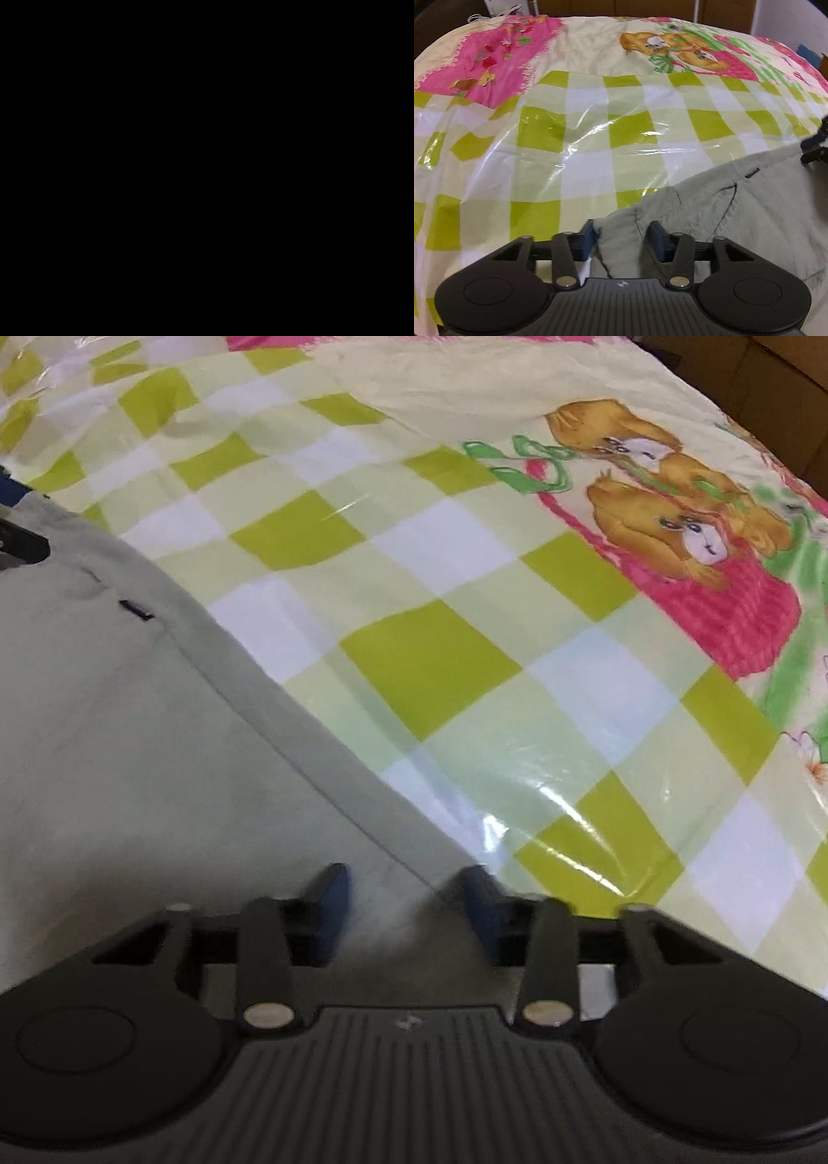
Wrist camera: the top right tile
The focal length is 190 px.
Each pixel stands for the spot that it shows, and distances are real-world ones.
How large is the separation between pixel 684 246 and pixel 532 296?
7.0 centimetres

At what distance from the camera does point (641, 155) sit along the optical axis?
21.0 cm

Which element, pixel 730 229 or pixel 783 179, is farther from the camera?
pixel 783 179

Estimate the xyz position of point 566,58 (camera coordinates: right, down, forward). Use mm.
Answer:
(-125, -271, 361)

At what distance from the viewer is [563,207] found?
18.0 cm

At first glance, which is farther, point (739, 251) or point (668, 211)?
point (668, 211)

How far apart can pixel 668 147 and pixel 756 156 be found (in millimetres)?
114

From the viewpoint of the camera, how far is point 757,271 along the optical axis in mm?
55

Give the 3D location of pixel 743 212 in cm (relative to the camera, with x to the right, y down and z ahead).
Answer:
(11.9, 3.3, 15.9)

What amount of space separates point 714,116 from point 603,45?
384mm

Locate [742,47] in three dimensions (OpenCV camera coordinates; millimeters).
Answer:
(425, -459, 458)

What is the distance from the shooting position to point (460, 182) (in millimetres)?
141

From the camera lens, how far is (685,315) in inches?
1.69

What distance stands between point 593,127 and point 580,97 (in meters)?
0.055

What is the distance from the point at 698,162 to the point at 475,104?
374mm

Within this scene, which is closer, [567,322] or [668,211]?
[567,322]

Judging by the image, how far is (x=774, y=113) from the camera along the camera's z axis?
0.822ft

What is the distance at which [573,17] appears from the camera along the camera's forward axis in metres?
0.666

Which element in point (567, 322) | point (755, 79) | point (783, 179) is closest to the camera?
point (567, 322)

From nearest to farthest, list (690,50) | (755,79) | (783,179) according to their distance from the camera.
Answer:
(783,179) < (755,79) < (690,50)

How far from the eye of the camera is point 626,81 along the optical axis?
280mm

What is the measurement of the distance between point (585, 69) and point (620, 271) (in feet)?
1.199

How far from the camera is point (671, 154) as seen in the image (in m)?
0.209
